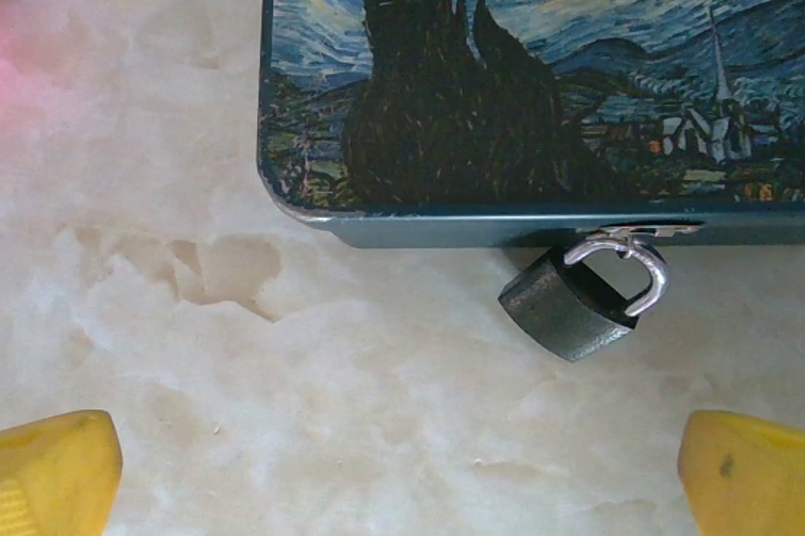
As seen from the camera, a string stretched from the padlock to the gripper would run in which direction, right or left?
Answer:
left
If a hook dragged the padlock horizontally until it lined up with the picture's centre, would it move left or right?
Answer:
left
